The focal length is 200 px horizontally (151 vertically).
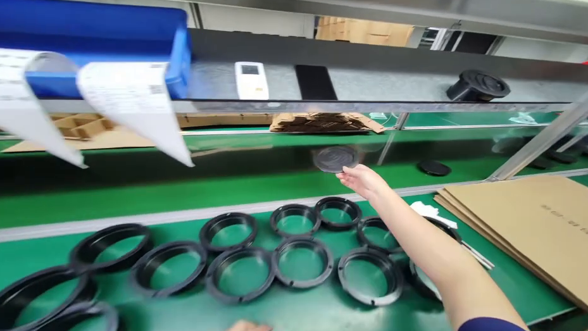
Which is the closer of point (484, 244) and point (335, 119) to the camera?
point (484, 244)

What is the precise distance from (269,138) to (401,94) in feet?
2.902

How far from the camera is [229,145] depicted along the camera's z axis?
125.7 centimetres

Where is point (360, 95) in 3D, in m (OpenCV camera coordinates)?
(0.142, -0.200, 0.428)

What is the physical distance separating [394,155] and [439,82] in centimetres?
99.7

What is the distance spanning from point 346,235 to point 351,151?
29.8cm

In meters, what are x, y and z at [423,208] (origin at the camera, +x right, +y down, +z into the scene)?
(0.404, 0.176, 0.595)

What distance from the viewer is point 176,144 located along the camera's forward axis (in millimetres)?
314

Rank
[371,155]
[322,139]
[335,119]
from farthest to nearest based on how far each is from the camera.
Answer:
[371,155] > [322,139] > [335,119]

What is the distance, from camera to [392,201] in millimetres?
378

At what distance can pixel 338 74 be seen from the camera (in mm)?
467

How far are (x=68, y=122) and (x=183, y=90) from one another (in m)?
1.074

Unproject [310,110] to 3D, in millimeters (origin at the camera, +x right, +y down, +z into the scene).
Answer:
(32, -134, 373)

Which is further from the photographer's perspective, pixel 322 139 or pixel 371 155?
pixel 371 155

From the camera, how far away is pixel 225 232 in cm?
48.7

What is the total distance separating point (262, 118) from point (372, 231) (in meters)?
0.926

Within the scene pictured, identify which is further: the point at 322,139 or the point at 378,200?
the point at 322,139

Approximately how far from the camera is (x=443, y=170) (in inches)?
30.11

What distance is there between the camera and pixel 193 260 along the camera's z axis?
0.445 meters

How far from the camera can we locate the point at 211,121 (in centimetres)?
106.8

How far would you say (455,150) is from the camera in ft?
5.721

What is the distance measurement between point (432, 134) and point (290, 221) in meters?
1.447

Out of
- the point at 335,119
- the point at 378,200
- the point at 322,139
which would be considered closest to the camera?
the point at 378,200
